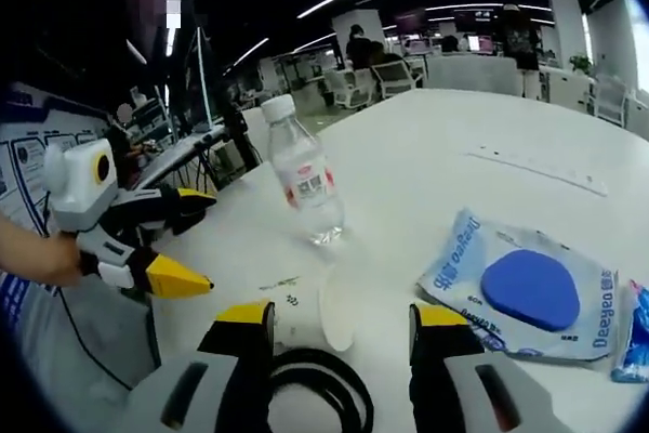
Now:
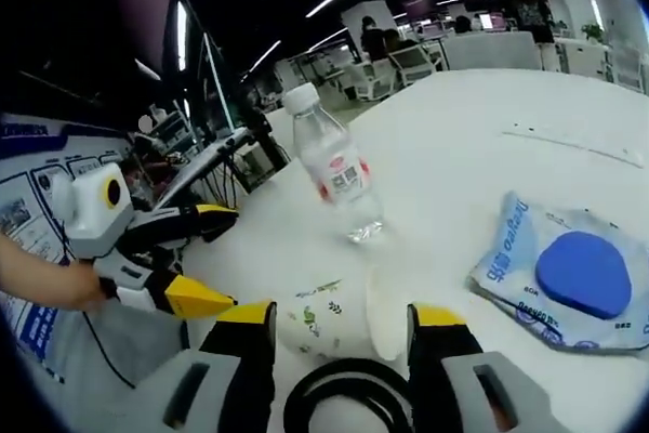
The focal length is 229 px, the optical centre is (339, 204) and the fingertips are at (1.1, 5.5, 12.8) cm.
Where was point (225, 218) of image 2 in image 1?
[203, 204]
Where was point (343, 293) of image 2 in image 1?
[301, 288]
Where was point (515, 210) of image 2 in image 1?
[466, 227]
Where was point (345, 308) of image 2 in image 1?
[302, 302]
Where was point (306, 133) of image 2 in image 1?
[280, 140]
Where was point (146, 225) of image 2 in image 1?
[129, 204]
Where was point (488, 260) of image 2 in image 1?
[435, 270]
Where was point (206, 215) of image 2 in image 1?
[186, 199]
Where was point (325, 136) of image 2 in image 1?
[296, 145]
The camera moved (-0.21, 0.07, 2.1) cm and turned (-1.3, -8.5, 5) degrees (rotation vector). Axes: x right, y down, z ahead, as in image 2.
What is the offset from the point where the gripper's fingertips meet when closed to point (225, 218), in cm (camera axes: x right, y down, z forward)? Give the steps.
In image 1: (203, 204)
Lens distortion: too large to triangulate
Depth ≈ 23.4 cm
Right of the camera ≈ -12.8 cm
Down from the camera ≈ 1.5 cm
Offset = (right, down, depth) − fingertips = (-12.8, 1.5, 23.4) − (1.1, 5.5, 12.8) = (-13.9, -4.0, 10.6) cm
If I closed now, would that point be between the fingertips? no
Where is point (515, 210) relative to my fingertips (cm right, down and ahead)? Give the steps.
In image 1: (466, 227)
Lens distortion: too large to triangulate
Depth ≈ 16.8 cm
Right of the camera ≈ 16.5 cm
Down from the camera ≈ 0.5 cm
Offset = (right, down, depth) − fingertips = (16.5, 0.5, 16.8) − (1.1, 5.5, 12.8) = (15.4, -5.0, 4.0) cm
If I closed now, would that point be between the fingertips? no
